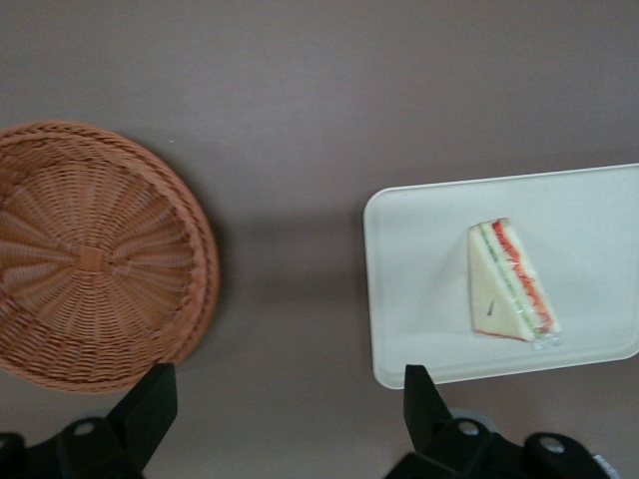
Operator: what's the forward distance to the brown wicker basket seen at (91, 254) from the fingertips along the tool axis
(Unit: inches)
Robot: Around 10.9 inches
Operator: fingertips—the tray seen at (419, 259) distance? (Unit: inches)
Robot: Around 13.5 inches
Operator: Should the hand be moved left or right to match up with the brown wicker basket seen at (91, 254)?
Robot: Left
